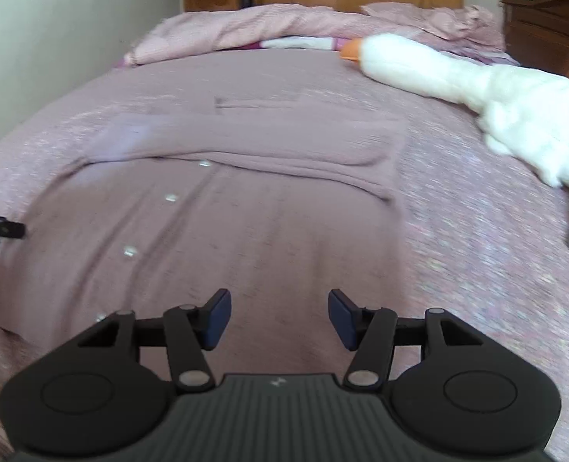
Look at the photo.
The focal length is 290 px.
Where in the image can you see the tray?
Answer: I can't see the tray here.
Need to know the nearer one: the surface at (314,97) or the surface at (323,214).
Answer: the surface at (323,214)
Can you see a goose toy? Write 1 for yes and 0 for no.
Answer: 1
distance camera the cardigan located at (259,227)
Answer: about 26.0 centimetres
